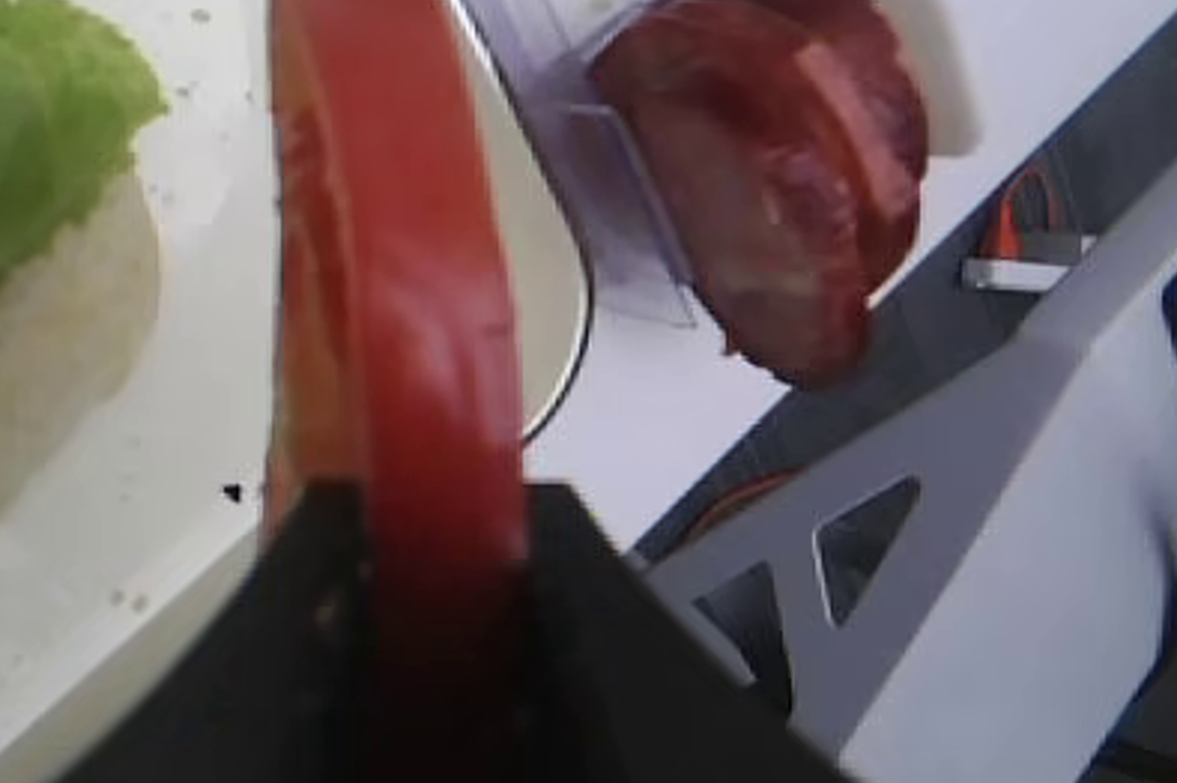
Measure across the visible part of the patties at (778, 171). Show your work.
Physical size ≈ 5.0 cm
Opposite edges: (673, 225), (921, 100)
Apparent size = √((921 − 673)² + (225 − 100)²) = 278 px
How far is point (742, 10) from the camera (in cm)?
25.5
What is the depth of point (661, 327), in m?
0.319
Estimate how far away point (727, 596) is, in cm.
50.5
